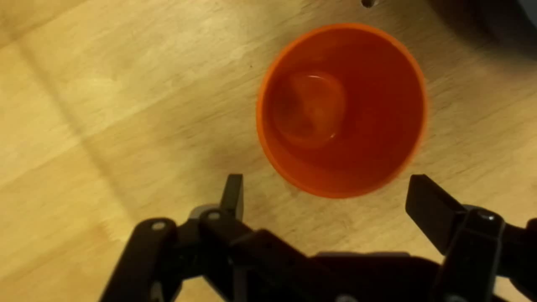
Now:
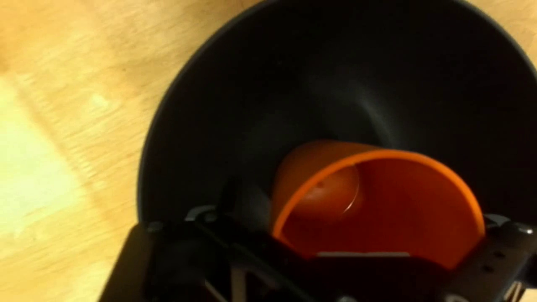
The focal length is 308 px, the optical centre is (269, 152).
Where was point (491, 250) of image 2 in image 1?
on the gripper
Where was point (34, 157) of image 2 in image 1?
out of view
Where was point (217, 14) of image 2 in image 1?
out of view
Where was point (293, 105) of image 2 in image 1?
out of view
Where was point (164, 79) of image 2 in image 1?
out of view
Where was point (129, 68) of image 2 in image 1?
out of view
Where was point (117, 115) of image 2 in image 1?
out of view
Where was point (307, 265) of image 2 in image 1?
on the gripper
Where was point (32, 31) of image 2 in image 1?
out of view
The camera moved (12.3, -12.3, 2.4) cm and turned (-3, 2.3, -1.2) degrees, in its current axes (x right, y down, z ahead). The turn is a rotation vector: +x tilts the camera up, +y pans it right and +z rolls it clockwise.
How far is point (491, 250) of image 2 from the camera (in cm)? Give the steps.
Same point in image 1: it moves with the camera, so can't triangulate
Depth by eye ≈ 9.1 cm
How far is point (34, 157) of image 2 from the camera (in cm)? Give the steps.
Same point in image 1: out of view, so can't triangulate
Depth by eye ≈ 17.5 cm
